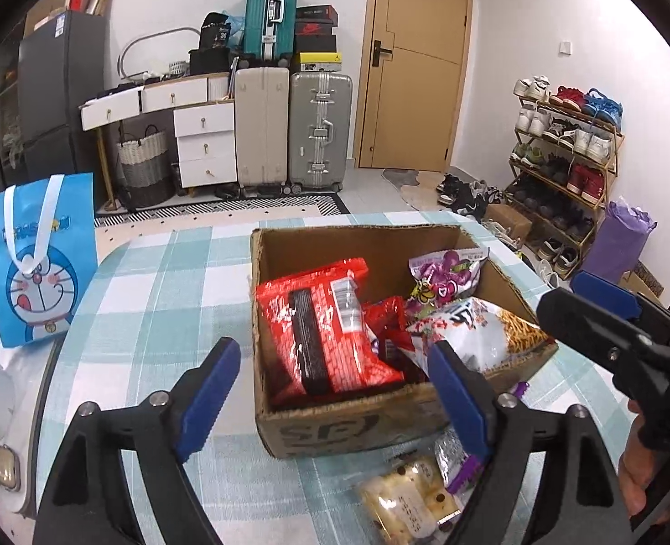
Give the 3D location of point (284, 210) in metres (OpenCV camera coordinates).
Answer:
(-0.388, -0.482, 2.116)

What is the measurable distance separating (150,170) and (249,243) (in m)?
2.152

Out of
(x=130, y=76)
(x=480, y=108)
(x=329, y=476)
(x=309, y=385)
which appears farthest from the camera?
(x=480, y=108)

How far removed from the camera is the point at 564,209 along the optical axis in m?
1.900

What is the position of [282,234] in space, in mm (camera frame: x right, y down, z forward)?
(-59, -42, 311)

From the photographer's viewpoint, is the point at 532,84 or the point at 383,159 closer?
the point at 532,84

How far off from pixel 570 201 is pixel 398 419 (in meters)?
2.829

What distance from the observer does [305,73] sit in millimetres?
1880

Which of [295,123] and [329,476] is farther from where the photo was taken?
[295,123]

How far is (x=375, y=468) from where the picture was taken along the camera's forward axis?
0.249 meters

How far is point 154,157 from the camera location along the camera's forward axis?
1.926 meters

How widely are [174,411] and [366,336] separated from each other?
139 mm

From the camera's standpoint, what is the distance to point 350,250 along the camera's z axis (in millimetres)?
334

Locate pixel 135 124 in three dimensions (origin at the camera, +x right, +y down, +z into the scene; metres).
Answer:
(-1.809, -1.332, 1.802)

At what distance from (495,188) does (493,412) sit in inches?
128.78

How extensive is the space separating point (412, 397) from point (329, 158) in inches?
95.69

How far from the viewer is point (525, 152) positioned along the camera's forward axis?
212.4cm

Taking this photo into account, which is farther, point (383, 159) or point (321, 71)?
point (383, 159)

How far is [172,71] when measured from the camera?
1.703 metres

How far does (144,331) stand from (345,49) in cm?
305.7

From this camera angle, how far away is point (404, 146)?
121.56 inches

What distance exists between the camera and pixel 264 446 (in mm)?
257

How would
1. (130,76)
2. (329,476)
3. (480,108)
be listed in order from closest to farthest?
(329,476) → (130,76) → (480,108)
